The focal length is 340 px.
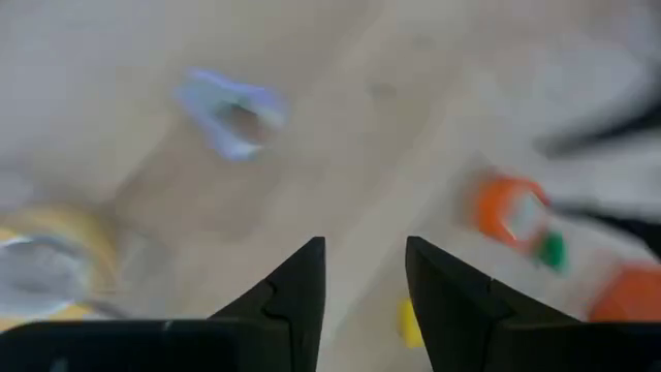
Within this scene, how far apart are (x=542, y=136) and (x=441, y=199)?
5.05 inches

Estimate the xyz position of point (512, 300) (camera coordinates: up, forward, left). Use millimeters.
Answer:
(-22, 65, -35)

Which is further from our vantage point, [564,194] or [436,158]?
[564,194]

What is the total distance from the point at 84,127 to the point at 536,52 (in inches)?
13.65

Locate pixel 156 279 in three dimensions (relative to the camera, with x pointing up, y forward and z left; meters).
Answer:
(-0.058, 0.215, 0.114)

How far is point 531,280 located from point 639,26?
28.5cm

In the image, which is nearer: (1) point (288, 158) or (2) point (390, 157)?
(1) point (288, 158)

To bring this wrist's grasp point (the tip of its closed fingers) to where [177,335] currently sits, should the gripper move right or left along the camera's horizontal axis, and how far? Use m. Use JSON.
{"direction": "left", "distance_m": 0.027}

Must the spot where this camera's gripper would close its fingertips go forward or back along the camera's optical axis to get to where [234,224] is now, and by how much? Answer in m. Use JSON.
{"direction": "forward", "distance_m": 0.117}

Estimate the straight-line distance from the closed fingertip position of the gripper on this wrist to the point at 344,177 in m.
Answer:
0.143

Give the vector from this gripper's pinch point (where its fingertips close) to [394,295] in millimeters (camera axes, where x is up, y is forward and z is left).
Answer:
(-75, 188, -44)

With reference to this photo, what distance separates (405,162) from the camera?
268 mm

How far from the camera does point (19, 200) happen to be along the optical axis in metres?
0.163

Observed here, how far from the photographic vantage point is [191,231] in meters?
0.217

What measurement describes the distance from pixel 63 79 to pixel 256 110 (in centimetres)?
10.1

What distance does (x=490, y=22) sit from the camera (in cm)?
26.6

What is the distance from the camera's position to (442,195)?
292 millimetres

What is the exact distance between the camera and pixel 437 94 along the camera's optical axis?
26.4 centimetres

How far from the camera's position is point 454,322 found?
0.072 metres

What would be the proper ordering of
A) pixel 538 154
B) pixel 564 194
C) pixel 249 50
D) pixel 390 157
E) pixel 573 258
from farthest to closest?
1. pixel 573 258
2. pixel 564 194
3. pixel 538 154
4. pixel 390 157
5. pixel 249 50

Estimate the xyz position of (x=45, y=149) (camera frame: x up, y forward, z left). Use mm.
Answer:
(21, 176, 153)

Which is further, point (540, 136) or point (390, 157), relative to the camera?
point (540, 136)

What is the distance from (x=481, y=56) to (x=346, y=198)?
161mm

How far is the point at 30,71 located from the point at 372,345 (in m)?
0.307

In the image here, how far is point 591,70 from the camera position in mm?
327

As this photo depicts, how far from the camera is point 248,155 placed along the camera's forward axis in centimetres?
21.9

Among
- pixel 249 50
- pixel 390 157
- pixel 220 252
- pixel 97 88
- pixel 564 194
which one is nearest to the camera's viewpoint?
pixel 97 88
